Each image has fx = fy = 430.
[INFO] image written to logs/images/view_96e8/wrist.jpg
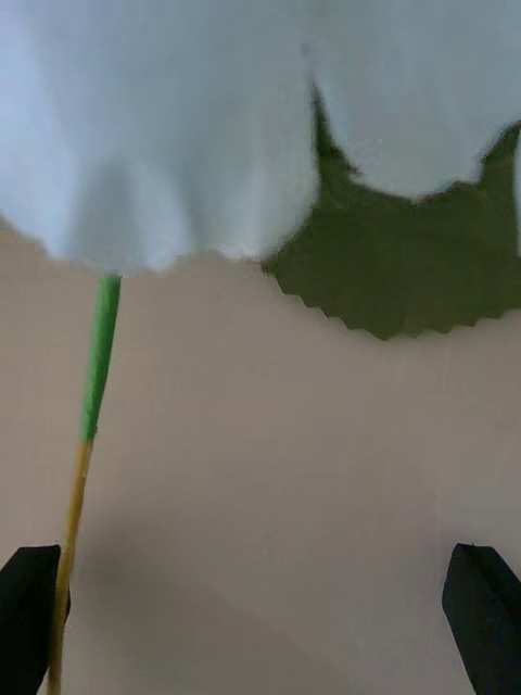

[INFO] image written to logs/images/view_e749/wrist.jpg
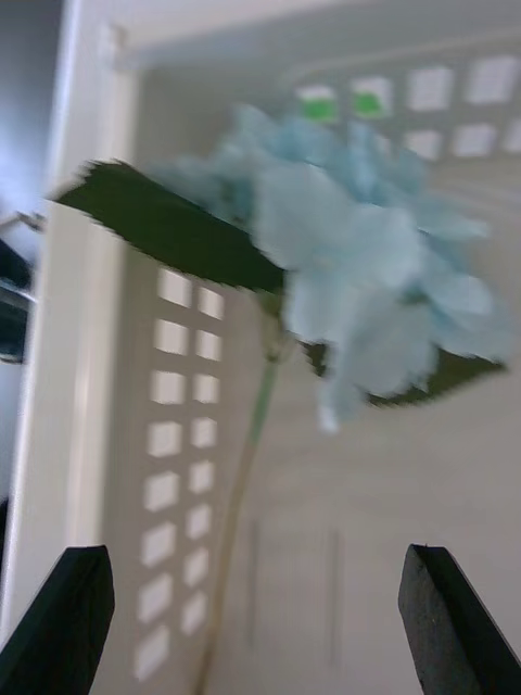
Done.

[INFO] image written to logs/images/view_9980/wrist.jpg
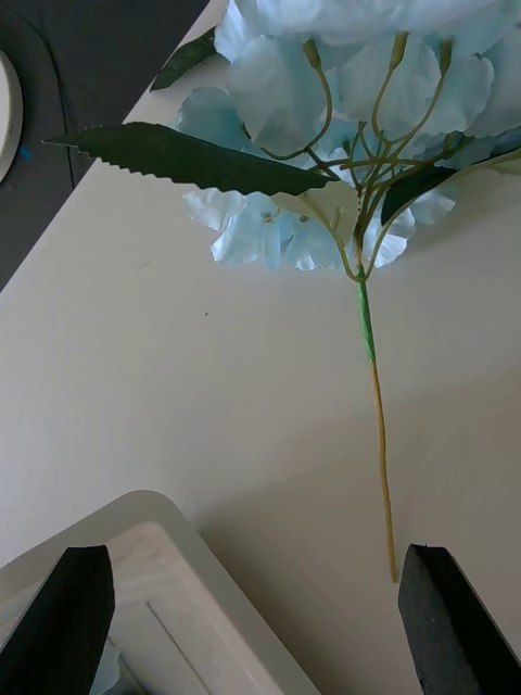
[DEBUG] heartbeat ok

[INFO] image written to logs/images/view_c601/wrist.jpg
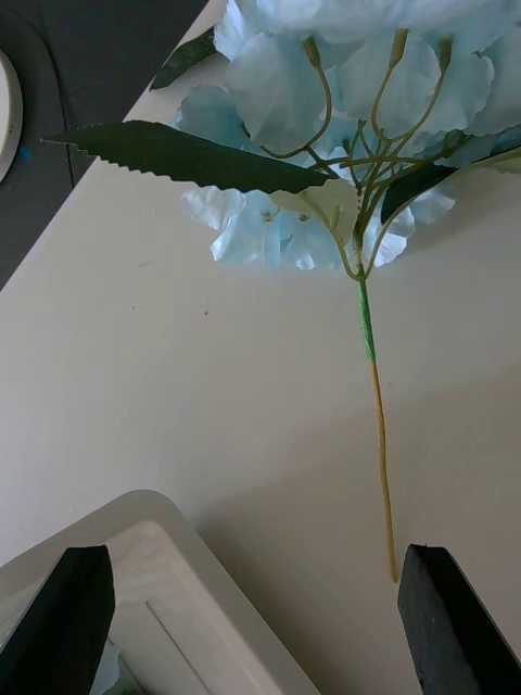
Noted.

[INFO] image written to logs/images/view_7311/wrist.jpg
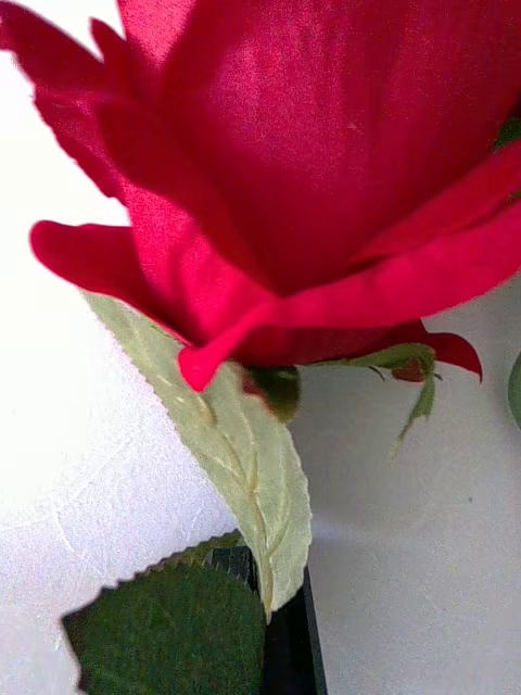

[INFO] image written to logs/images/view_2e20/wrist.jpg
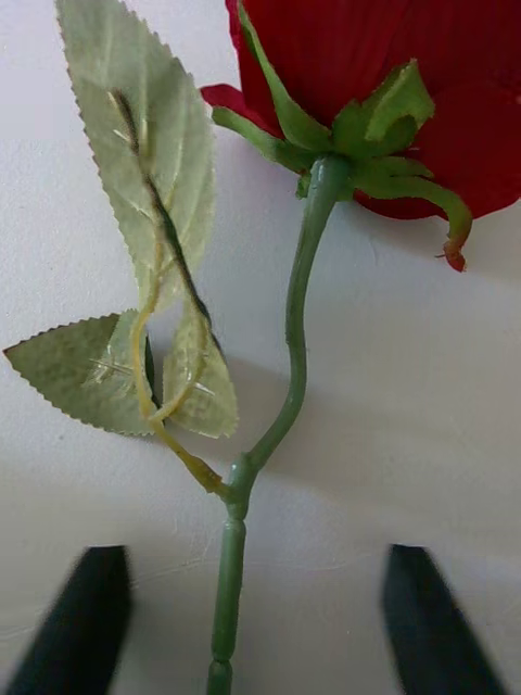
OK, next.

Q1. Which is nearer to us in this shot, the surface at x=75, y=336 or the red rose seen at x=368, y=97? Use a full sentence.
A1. For the surface at x=75, y=336 versus the red rose seen at x=368, y=97, closer to the camera is the red rose seen at x=368, y=97.

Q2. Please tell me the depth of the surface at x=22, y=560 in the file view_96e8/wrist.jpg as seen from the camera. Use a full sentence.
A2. The estimated depth of the surface at x=22, y=560 in the file view_96e8/wrist.jpg from the camera is 9.2cm.

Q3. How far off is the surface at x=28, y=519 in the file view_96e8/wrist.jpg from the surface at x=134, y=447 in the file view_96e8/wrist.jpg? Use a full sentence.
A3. The distance from the surface at x=134, y=447 in the file view_96e8/wrist.jpg to the surface at x=28, y=519 in the file view_96e8/wrist.jpg is 3.5cm.

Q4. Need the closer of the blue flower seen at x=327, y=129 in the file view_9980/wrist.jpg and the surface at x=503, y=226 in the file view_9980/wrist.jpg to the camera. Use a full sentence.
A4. Comparing the blue flower seen at x=327, y=129 in the file view_9980/wrist.jpg and the surface at x=503, y=226 in the file view_9980/wrist.jpg, the smaller distance from the camera belongs to the blue flower seen at x=327, y=129 in the file view_9980/wrist.jpg.

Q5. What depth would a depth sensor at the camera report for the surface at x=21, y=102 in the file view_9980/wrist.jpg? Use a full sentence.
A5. The surface at x=21, y=102 in the file view_9980/wrist.jpg lies at roughly 133.2cm from the camera.

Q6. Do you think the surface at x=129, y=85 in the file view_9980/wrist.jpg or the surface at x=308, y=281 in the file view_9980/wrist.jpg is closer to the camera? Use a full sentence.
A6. The surface at x=129, y=85 in the file view_9980/wrist.jpg and the surface at x=308, y=281 in the file view_9980/wrist.jpg differ in depth, and the closer of them is the surface at x=308, y=281 in the file view_9980/wrist.jpg.

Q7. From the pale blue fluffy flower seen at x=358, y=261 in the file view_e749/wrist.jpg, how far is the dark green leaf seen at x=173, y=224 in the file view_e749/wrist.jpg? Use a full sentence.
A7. The estimated distance from the dark green leaf seen at x=173, y=224 in the file view_e749/wrist.jpg to the pale blue fluffy flower seen at x=358, y=261 in the file view_e749/wrist.jpg is 7.0cm.

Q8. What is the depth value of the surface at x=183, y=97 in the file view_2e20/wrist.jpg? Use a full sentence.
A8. The depth of the surface at x=183, y=97 in the file view_2e20/wrist.jpg is 8.9cm.

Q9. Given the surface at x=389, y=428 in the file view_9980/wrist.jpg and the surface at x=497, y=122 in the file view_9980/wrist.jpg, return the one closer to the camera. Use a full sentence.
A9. Of the surface at x=389, y=428 in the file view_9980/wrist.jpg and the surface at x=497, y=122 in the file view_9980/wrist.jpg, nearest the camera position is the surface at x=497, y=122 in the file view_9980/wrist.jpg.

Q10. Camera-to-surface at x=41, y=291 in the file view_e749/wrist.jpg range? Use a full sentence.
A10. As far as I can tell, the surface at x=41, y=291 in the file view_e749/wrist.jpg is 34.2cm from the camera.

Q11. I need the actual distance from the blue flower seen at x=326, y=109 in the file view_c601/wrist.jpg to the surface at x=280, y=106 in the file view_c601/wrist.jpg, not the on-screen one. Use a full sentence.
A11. The distance separating the blue flower seen at x=326, y=109 in the file view_c601/wrist.jpg and the surface at x=280, y=106 in the file view_c601/wrist.jpg is roughly 1.7cm.

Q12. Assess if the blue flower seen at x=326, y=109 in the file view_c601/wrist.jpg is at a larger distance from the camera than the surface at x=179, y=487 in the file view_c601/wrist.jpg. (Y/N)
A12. N

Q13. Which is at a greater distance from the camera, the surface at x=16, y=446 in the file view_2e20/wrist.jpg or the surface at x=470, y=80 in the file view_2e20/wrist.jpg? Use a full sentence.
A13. When the surface at x=16, y=446 in the file view_2e20/wrist.jpg and the surface at x=470, y=80 in the file view_2e20/wrist.jpg are compared by camera distance, the farther is the surface at x=16, y=446 in the file view_2e20/wrist.jpg.

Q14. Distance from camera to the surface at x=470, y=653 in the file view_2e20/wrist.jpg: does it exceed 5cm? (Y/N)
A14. Y

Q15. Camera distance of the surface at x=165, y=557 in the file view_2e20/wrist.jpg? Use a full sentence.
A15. Looking through the camera, the surface at x=165, y=557 in the file view_2e20/wrist.jpg is about 10.8cm away.

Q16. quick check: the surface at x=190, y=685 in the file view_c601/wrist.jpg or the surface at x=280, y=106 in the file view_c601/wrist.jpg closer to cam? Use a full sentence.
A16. Between the surface at x=190, y=685 in the file view_c601/wrist.jpg and the surface at x=280, y=106 in the file view_c601/wrist.jpg, the one more in the foreground is the surface at x=280, y=106 in the file view_c601/wrist.jpg.

